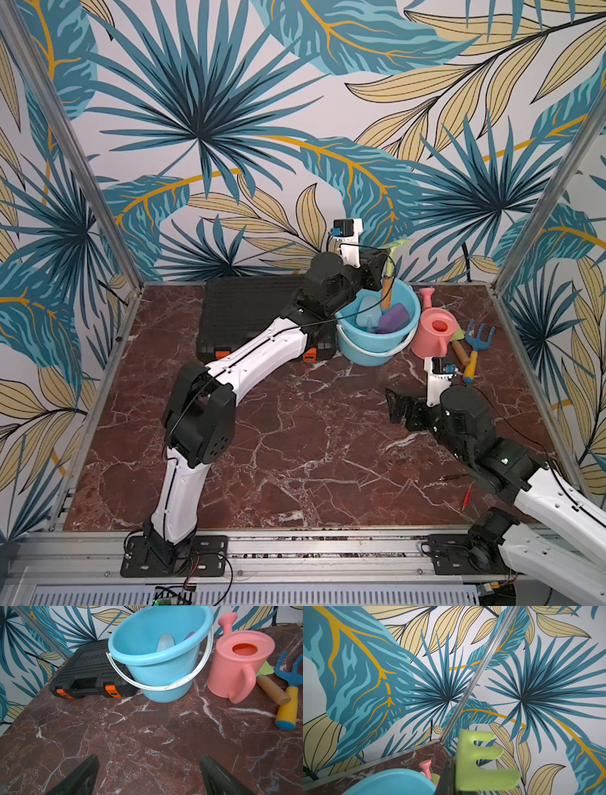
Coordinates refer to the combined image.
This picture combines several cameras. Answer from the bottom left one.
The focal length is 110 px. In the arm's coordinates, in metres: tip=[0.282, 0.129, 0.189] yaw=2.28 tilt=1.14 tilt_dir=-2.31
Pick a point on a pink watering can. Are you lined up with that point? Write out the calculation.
Pink watering can: pixel (234, 671)
Spot straight below the gripper: (170, 775)
Offset right in the image ≈ 0.160 m
Offset up in the image ≈ 0.160 m
Image right, in the arm's axes = (cos(yaw), sin(yaw)) = (cos(2.28), sin(2.28)) = (-0.651, 0.759)
Image up, in the arm's axes = (-sin(yaw), cos(yaw)) = (-0.759, -0.651)
Move = offset right × image right + offset up × image up = 0.160 × (-0.651, 0.759) + 0.160 × (-0.759, -0.651) = (-0.226, 0.017) m
New position = tip + move = (0.282, 0.129) + (-0.226, 0.017) = (0.056, 0.146) m
Distance to move = √((-0.226)² + 0.017²) = 0.227 m
Lined up (within 0.02 m)? 0.227 ≥ 0.02, so no
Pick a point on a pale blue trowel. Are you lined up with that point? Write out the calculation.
Pale blue trowel: pixel (166, 643)
Spot straight below the gripper: (170, 775)
Offset right in the image ≈ 0.033 m, after correcting for the viewing angle (in raw pixels, the point is left of the landing spot)
Offset up in the image ≈ 0.307 m
Image right, in the arm's axes = (cos(yaw), sin(yaw)) = (cos(2.28), sin(2.28)) = (-0.651, 0.759)
Image up, in the arm's axes = (-sin(yaw), cos(yaw)) = (-0.759, -0.651)
Move = offset right × image right + offset up × image up = 0.033 × (-0.651, 0.759) + 0.307 × (-0.759, -0.651) = (-0.254, -0.175) m
New position = tip + move = (0.282, 0.129) + (-0.254, -0.175) = (0.028, -0.046) m
Distance to move = √((-0.254)² + (-0.175)²) = 0.308 m
Lined up (within 0.02 m)? 0.308 ≥ 0.02, so no
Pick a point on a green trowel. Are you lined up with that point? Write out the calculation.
Green trowel: pixel (272, 691)
Spot straight below the gripper: (170, 775)
Offset right in the image ≈ 0.248 m
Offset up in the image ≈ 0.145 m
Image right, in the arm's axes = (cos(yaw), sin(yaw)) = (cos(2.28), sin(2.28)) = (-0.651, 0.759)
Image up, in the arm's axes = (-sin(yaw), cos(yaw)) = (-0.759, -0.651)
Move = offset right × image right + offset up × image up = 0.248 × (-0.651, 0.759) + 0.145 × (-0.759, -0.651) = (-0.272, 0.094) m
New position = tip + move = (0.282, 0.129) + (-0.272, 0.094) = (0.010, 0.223) m
Distance to move = √((-0.272)² + 0.094²) = 0.288 m
Lined up (within 0.02 m)? 0.288 ≥ 0.02, so no
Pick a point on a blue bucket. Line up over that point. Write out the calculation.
Blue bucket: pixel (164, 684)
Spot straight below the gripper: (170, 775)
Offset right in the image ≈ 0.014 m, after correcting for the viewing angle (in raw pixels, the point is left of the landing spot)
Offset up in the image ≈ 0.151 m
Image right, in the arm's axes = (cos(yaw), sin(yaw)) = (cos(2.28), sin(2.28)) = (-0.651, 0.759)
Image up, in the arm's axes = (-sin(yaw), cos(yaw)) = (-0.759, -0.651)
Move = offset right × image right + offset up × image up = 0.014 × (-0.651, 0.759) + 0.151 × (-0.759, -0.651) = (-0.124, -0.088) m
New position = tip + move = (0.282, 0.129) + (-0.124, -0.088) = (0.158, 0.041) m
Distance to move = √((-0.124)² + (-0.088)²) = 0.152 m
Already lined up (within 0.02 m)? 0.152 ≥ 0.02, so no
